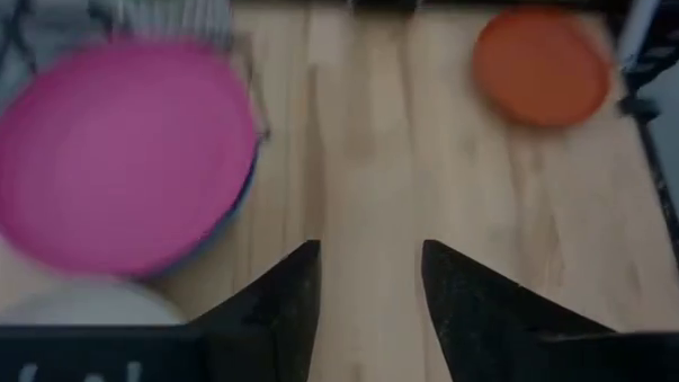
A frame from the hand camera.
**Question:** What distance is point 471,251 from the camera at, in cm?
**Answer:** 44.8 cm

**Question:** Does point 530,238 fall at a range of less than 31 cm from the camera? Answer yes or no.
**Answer:** no

**Question:** need distance point 530,238 to point 171,16
Report lengths in cm.
**Answer:** 52.1 cm

